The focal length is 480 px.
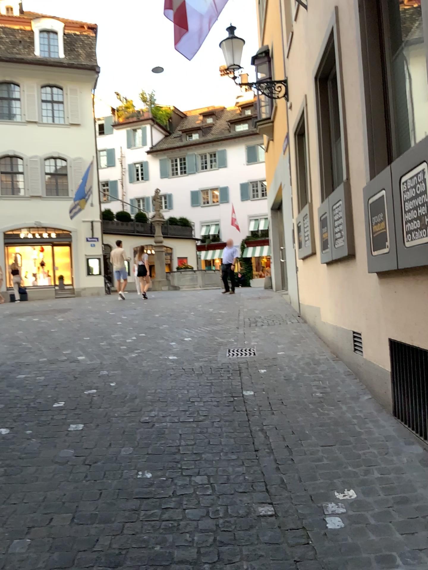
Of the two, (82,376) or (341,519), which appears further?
(82,376)

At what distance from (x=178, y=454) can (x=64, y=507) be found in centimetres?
83

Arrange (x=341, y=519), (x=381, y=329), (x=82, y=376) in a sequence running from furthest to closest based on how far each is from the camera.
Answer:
(x=82, y=376)
(x=381, y=329)
(x=341, y=519)

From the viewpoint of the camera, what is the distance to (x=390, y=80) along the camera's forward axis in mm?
3738

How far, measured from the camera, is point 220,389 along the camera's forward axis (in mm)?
4477

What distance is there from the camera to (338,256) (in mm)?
4883

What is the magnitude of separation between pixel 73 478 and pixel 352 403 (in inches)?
89.2

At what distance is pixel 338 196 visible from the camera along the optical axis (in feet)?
15.8

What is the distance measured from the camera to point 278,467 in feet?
9.49

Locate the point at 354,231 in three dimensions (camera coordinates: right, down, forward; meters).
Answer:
(1.25, -0.42, 4.22)

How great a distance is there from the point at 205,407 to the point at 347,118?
2751 mm

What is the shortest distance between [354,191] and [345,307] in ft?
4.25

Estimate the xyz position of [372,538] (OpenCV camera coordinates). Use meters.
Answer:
(0.72, 1.18, 2.17)

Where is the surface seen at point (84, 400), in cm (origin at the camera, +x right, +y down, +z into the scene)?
(-112, 106, 416)

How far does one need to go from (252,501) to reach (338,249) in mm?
2963

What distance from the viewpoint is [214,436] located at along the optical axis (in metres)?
3.41

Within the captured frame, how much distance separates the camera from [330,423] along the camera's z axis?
3.53 metres

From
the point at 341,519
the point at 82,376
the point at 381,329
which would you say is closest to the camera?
the point at 341,519

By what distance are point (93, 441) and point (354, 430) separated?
184cm

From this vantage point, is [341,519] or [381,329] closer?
[341,519]

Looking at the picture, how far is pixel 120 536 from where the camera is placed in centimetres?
226

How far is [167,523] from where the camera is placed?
2.36 metres
